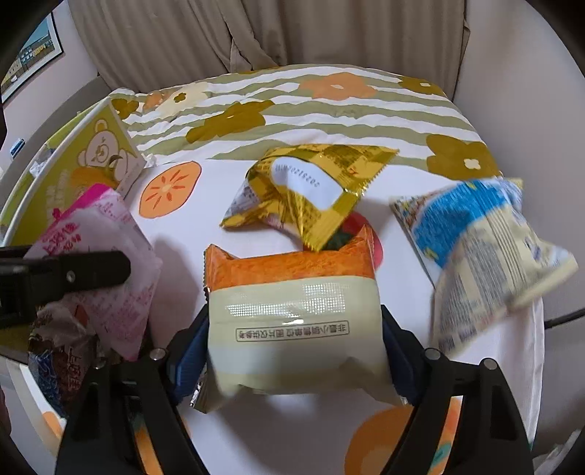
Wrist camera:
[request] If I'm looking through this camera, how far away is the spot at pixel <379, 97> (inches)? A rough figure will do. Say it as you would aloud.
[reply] Twenty-three inches.
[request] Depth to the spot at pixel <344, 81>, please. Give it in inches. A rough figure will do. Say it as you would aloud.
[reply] Twenty-six inches.
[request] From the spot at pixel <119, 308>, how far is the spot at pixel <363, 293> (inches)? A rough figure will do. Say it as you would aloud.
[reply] Four inches.
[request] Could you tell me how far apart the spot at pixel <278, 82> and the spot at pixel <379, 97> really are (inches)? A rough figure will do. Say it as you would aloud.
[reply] Fifteen inches.
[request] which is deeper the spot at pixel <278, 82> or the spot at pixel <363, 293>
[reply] The spot at pixel <278, 82>.
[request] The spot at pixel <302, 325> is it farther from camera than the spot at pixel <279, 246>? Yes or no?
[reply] No.
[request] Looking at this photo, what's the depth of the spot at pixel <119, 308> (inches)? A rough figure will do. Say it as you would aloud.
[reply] Three inches.
